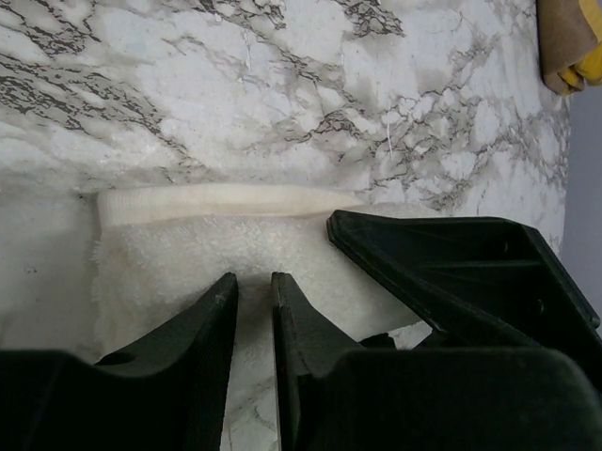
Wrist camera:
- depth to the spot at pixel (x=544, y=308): 6.0 inches
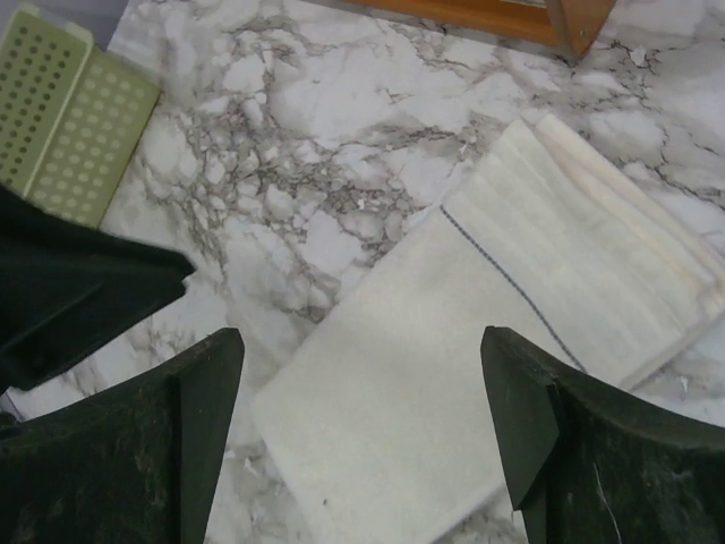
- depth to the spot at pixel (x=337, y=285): 14.7 inches
